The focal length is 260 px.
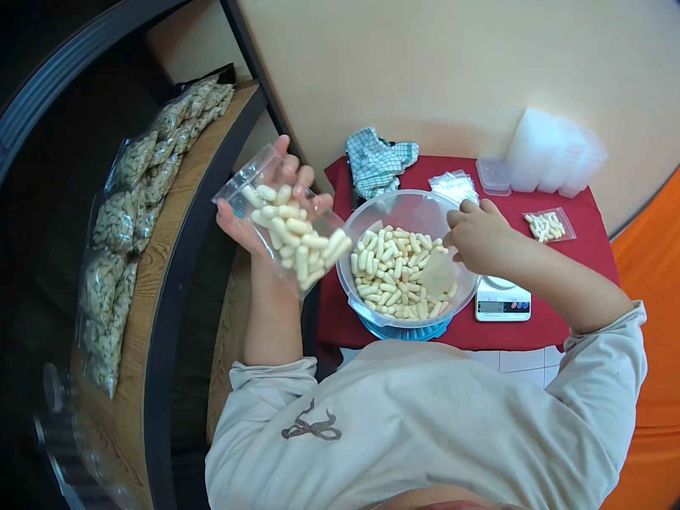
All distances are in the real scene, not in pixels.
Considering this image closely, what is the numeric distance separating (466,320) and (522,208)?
335 mm

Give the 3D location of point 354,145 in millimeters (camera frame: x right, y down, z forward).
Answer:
(35, -286, 638)

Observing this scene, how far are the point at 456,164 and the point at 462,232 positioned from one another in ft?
1.410

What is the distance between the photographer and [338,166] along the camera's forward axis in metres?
0.697

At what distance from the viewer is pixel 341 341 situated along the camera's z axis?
51.1 centimetres

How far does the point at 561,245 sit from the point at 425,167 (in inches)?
16.57

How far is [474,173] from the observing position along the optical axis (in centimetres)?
60.0

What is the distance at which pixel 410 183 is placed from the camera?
0.607 meters

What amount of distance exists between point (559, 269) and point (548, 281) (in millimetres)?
18

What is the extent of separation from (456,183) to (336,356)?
50.6 cm

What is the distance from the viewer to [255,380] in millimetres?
316

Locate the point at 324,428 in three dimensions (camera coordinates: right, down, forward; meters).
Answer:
(-0.018, 0.167, 0.211)

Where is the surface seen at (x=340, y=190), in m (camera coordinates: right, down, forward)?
(0.000, -0.166, 0.660)

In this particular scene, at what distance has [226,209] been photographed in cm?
22.8

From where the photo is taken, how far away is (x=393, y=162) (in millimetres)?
598

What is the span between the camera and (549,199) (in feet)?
1.779

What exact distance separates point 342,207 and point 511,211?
42.8cm

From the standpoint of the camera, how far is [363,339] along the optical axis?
51.0 centimetres
